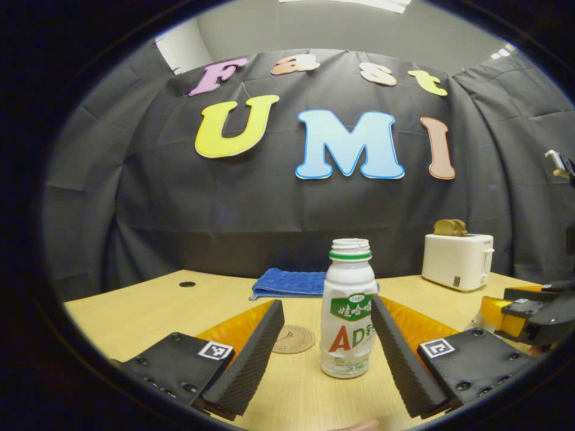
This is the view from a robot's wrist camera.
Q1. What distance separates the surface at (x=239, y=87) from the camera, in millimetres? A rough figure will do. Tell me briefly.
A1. The surface at (x=239, y=87) lies at roughly 689 mm from the camera.

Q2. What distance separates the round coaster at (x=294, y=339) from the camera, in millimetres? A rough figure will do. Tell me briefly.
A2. The round coaster at (x=294, y=339) lies at roughly 274 mm from the camera.

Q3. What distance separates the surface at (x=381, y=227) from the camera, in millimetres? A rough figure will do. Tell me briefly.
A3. The surface at (x=381, y=227) lies at roughly 565 mm from the camera.

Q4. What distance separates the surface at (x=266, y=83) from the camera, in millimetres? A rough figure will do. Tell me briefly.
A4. The surface at (x=266, y=83) lies at roughly 669 mm from the camera.

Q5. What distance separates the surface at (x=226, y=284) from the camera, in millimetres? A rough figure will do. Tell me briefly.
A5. The surface at (x=226, y=284) lies at roughly 588 mm from the camera.

